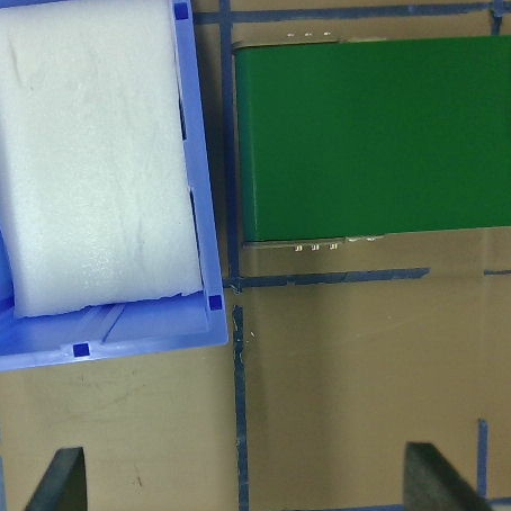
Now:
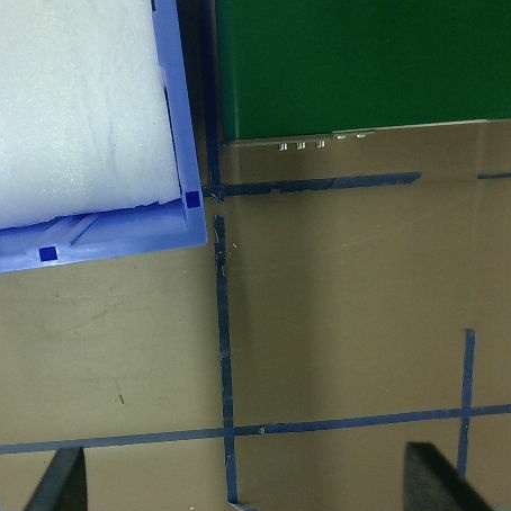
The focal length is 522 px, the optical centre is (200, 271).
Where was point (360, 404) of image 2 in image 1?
[376, 492]
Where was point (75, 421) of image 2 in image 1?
[94, 502]
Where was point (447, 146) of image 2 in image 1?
[454, 245]
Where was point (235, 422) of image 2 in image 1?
[251, 508]
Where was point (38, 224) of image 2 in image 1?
[70, 313]
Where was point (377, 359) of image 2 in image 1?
[392, 447]
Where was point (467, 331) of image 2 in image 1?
[480, 421]
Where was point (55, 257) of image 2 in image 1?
[88, 353]
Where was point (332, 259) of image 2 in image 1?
[346, 348]
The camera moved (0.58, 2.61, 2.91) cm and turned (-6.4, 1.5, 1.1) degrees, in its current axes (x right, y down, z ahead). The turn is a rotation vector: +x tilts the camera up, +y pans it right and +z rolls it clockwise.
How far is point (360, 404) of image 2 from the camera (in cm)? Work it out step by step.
Match in image 1: (376, 492)
Lens distortion: small
Corrected for the turn = (376, 492) rotated by (6.4, -1.5, -1.1) degrees = (358, 422)
Parallax in y = 422 - 404 = 18 px
Pixels from centre = 422 - 271 = 151 px
Depth = (focal length * move down - pixels from centre * move ahead) / parallax = (522 * 2.61 - 151 * 2.91) / 18 = (1362.42 - 439.41) / 18 = 923.01 / 18 = 51.3 cm
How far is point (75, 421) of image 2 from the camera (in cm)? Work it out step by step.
Match in image 1: (94, 502)
Lens distortion: small
Corrected for the turn = (94, 502) rotated by (6.4, -1.5, -1.1) degrees = (88, 438)
Parallax in y = 438 - 421 = 17 px
Pixels from centre = 438 - 271 = 167 px
Depth = (focal length * move down - pixels from centre * move ahead) / parallax = (522 * 2.61 - 167 * 2.91) / 17 = (1362.42 - 485.97) / 17 = 876.45 / 17 = 51.6 cm
